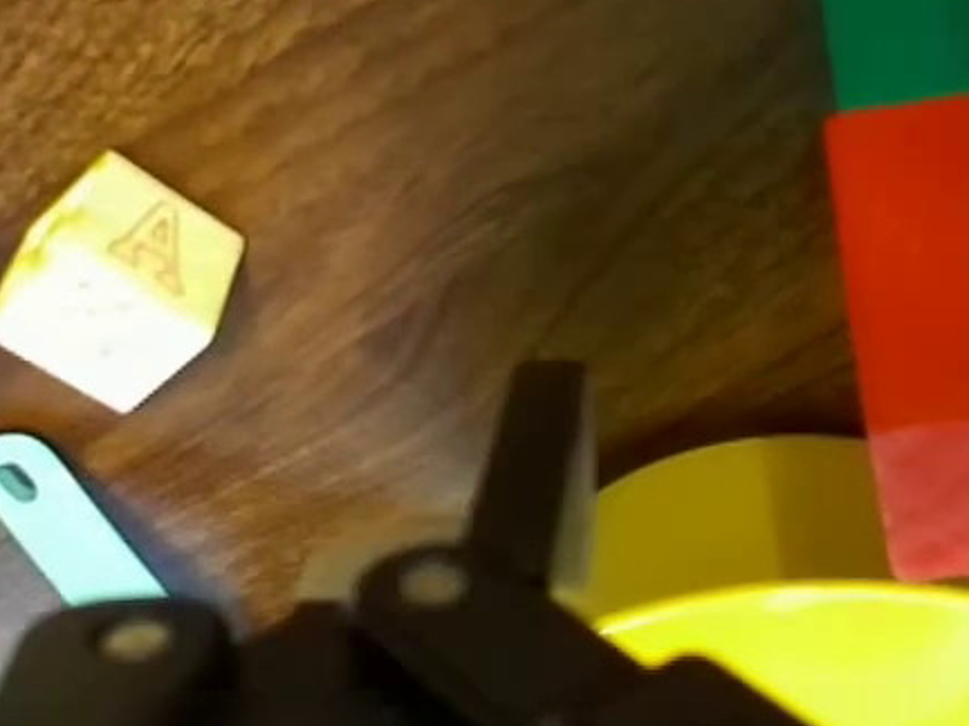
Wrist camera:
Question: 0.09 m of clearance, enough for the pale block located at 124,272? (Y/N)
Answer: Y

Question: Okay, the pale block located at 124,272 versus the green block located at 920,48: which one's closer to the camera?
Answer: the green block

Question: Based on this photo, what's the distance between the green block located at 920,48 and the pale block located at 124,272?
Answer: approx. 14.7 cm

